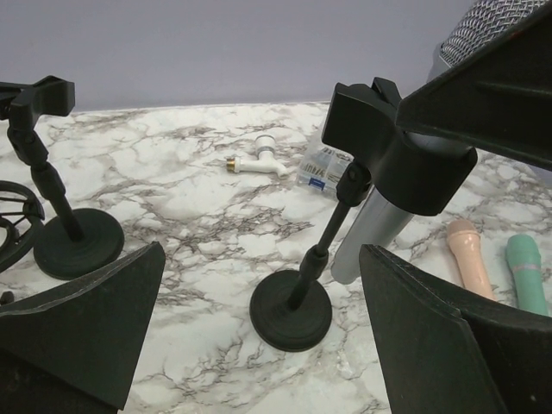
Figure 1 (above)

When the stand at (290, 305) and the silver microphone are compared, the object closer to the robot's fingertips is the silver microphone.
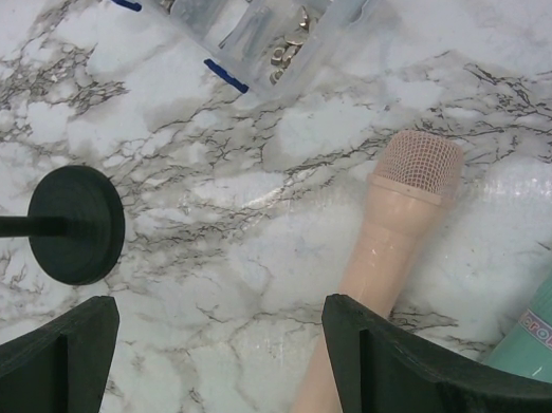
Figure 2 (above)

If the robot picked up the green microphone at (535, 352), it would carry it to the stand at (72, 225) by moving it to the left in the frame.
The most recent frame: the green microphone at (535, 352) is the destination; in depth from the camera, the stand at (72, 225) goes closer
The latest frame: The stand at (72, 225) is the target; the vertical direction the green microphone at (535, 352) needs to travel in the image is up.
